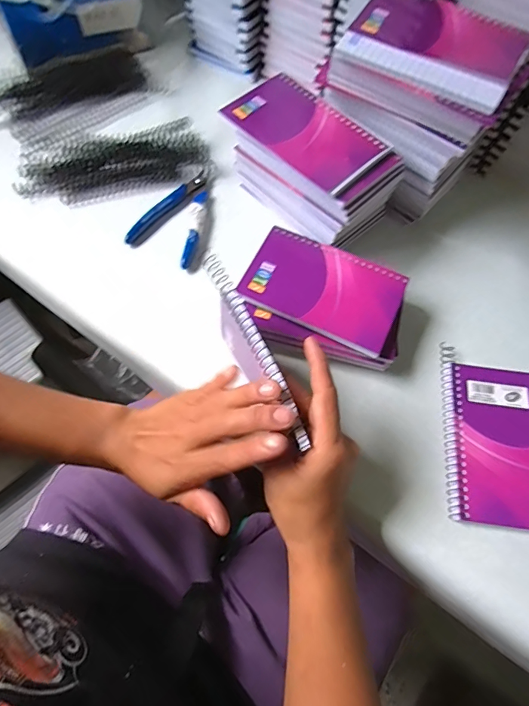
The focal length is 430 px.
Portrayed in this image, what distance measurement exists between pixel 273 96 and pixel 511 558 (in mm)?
420

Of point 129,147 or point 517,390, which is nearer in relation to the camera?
point 517,390

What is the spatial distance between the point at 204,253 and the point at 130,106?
0.763 ft

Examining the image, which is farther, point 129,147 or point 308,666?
point 129,147

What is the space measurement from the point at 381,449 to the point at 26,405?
0.892ft

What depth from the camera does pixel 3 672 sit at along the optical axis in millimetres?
192

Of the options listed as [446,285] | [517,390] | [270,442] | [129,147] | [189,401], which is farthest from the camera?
[129,147]

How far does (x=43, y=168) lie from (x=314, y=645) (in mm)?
496

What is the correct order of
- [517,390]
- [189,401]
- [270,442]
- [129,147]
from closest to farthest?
[270,442], [189,401], [517,390], [129,147]

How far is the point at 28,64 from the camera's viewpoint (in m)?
0.513

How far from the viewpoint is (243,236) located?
448 mm

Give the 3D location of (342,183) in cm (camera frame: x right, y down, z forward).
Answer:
(6.3, -13.6, 34.7)

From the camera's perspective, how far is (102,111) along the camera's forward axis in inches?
19.72

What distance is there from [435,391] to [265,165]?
24.8cm

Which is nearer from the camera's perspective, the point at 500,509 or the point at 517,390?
the point at 500,509

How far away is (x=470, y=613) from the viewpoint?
1.015 feet

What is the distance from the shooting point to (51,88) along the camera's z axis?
50.3cm

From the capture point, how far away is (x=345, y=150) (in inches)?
14.22

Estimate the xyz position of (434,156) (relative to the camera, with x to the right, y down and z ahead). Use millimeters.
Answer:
(145, -168, 368)

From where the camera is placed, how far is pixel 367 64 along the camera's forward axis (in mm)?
336

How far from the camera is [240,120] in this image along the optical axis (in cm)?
37.8

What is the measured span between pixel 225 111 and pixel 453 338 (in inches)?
11.24

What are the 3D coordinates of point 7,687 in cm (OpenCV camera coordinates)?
(-11.1, 14.4, 18.6)
